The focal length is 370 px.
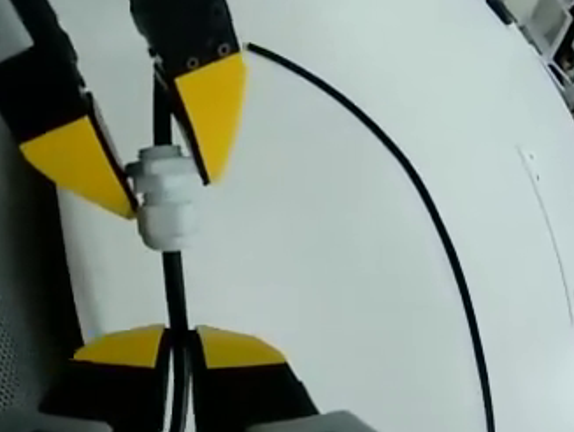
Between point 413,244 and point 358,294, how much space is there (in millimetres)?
73

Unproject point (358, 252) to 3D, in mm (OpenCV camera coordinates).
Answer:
(52, 26, 260)

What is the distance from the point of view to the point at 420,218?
0.303 meters

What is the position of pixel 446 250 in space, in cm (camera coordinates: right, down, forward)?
(14.3, 3.3, 30.8)

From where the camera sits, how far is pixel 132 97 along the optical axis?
220mm

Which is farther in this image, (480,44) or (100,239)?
(480,44)

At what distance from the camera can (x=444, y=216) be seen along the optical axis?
32.1 cm

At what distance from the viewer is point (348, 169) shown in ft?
0.929

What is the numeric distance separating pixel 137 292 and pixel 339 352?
130mm

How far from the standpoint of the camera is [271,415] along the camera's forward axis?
73 millimetres

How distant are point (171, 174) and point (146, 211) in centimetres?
1.4

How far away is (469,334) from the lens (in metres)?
0.290

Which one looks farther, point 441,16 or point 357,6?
point 441,16

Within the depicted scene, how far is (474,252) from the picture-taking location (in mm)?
328

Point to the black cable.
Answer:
(174, 276)

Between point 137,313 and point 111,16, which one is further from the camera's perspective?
point 111,16

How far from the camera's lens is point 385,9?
43.7cm

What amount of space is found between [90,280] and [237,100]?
0.427 feet
